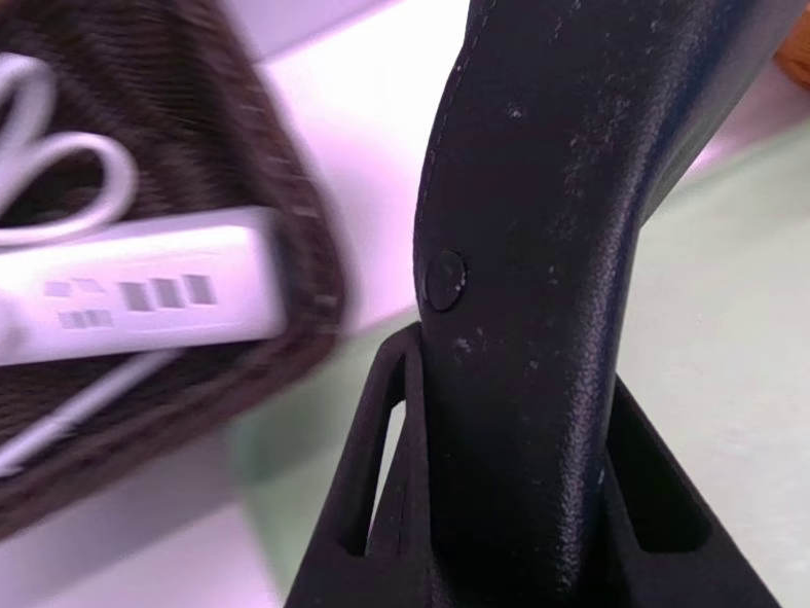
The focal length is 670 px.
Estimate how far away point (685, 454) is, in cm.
29.8
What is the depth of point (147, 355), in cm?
31.1
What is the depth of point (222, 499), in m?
0.320
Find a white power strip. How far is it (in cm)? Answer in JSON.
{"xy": [163, 284], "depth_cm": 26.1}
